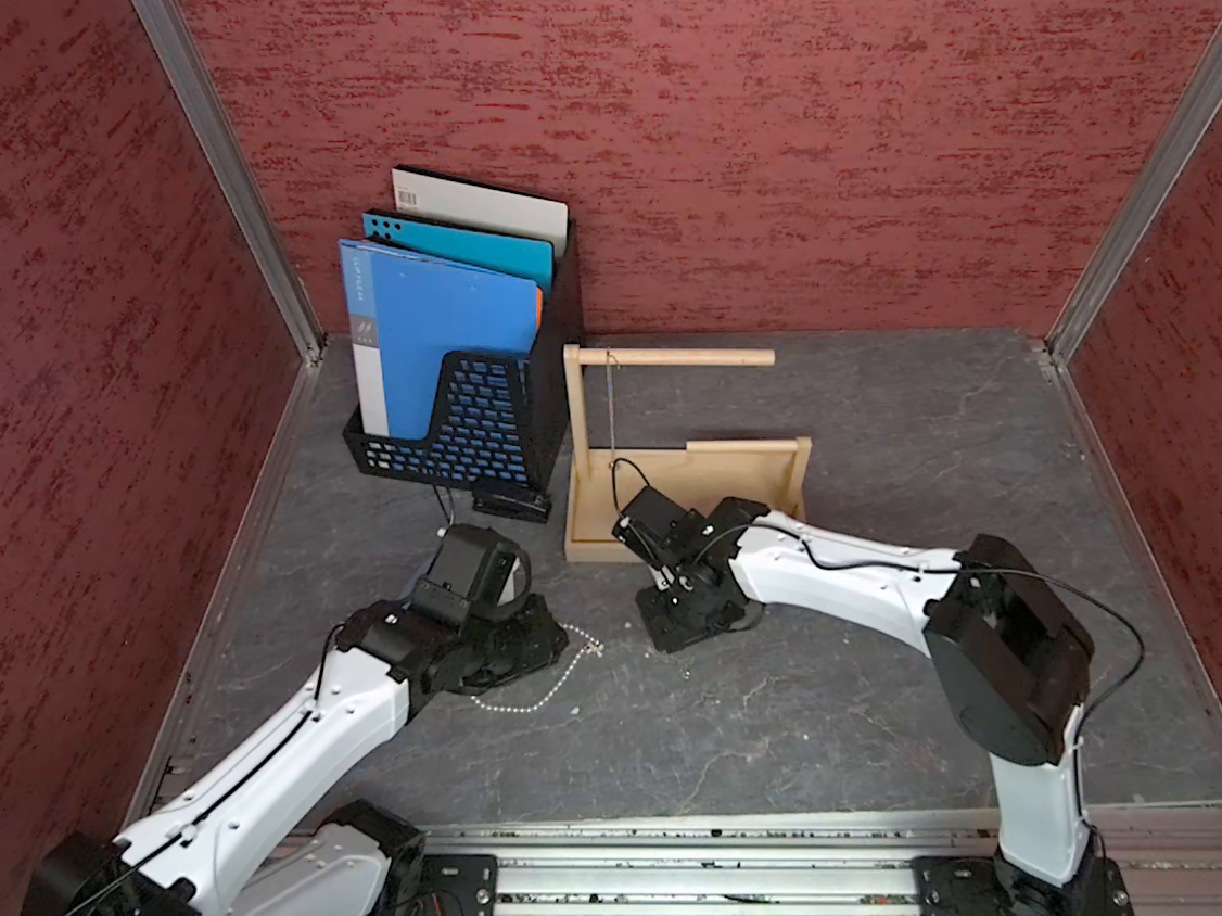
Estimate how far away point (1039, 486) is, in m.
1.071
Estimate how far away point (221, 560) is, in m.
1.037
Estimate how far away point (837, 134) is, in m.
0.991
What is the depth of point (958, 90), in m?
0.949
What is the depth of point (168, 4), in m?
0.860
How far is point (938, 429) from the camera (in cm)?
113.1
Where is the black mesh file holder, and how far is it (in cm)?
(504, 430), 94.2 cm
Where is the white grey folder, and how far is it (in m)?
(449, 201), 1.001 m
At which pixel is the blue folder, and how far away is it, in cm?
(407, 312), 90.2 cm
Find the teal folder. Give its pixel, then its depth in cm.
(509, 256), 93.1 cm
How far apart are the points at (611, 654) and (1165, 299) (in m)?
0.855
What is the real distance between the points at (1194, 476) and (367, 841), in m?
1.002
